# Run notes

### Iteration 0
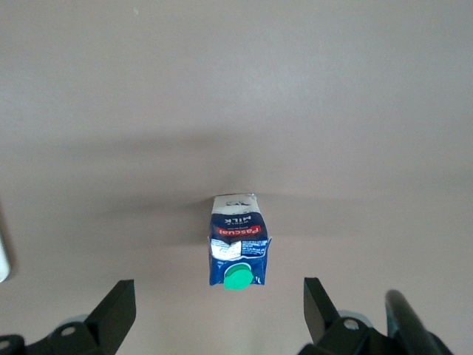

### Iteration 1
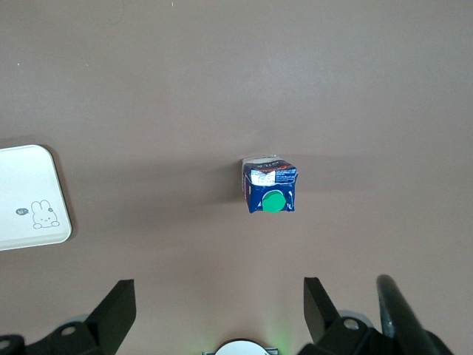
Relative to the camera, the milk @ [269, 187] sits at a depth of 39.3 cm.
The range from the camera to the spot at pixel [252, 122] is 58.0 cm.
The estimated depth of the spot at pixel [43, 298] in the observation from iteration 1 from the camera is 67.9 cm.
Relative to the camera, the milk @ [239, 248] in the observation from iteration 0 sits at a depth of 30.2 cm.
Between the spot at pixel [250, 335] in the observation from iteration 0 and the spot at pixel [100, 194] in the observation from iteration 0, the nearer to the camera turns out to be the spot at pixel [100, 194] in the observation from iteration 0.
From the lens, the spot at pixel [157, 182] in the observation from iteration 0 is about 49.8 cm away.
